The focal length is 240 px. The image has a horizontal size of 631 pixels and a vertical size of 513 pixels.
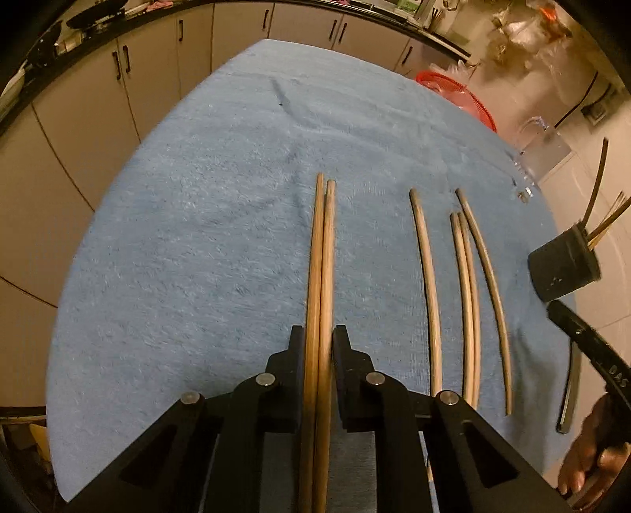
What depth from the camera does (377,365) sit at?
5.28 inches

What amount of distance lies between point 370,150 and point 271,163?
3.94 inches

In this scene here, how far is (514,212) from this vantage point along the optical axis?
0.259 meters

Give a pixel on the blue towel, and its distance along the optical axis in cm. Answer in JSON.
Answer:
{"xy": [189, 244], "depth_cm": 13.3}

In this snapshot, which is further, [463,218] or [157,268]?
[463,218]

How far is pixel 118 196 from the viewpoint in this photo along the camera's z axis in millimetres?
130

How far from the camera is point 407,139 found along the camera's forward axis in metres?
0.235

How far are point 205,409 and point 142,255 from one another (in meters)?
0.107

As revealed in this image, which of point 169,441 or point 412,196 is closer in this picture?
point 169,441

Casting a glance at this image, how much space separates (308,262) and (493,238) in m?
0.218

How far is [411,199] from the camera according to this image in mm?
192

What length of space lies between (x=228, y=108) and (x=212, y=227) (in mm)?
142

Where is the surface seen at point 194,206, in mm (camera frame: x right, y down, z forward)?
(-80, -43, 143)

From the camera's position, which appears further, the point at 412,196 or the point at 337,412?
the point at 412,196

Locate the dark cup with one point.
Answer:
[564, 268]

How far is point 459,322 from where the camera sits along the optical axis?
0.161 meters

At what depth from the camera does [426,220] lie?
0.190 m

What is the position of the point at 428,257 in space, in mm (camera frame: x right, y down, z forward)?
(86, -10, 169)

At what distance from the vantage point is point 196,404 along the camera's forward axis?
0.063 meters
